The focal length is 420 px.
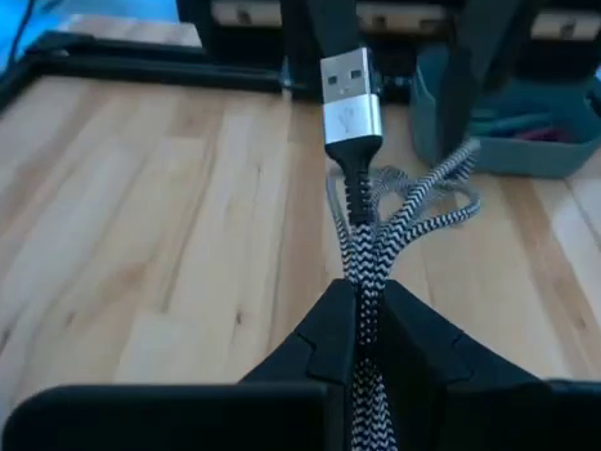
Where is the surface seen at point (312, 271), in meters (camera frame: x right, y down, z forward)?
(0.010, 0.037, 0.342)

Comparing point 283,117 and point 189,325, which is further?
point 283,117

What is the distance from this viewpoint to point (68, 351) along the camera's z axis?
0.29m

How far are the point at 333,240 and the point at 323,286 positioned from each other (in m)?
0.05

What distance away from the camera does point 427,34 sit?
0.491ft

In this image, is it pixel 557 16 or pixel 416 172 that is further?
pixel 416 172

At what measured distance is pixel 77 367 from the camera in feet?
0.93

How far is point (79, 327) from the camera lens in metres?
0.30

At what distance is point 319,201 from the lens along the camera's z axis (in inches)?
15.77

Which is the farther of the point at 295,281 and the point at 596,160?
the point at 596,160

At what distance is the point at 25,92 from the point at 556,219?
2.006 ft

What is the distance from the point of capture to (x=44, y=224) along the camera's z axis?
1.217ft

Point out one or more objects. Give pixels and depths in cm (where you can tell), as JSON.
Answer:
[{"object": "silver plug", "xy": [349, 99], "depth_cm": 11.3}, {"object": "black-and-white braided USB cable", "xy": [367, 251]}]

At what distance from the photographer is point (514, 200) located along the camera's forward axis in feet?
1.35

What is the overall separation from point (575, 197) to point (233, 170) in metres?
0.36

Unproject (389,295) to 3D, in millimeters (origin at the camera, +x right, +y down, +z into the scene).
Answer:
(20, 16, 93)

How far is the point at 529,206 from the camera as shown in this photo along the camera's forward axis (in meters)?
0.41

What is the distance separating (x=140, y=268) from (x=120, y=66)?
0.32 metres
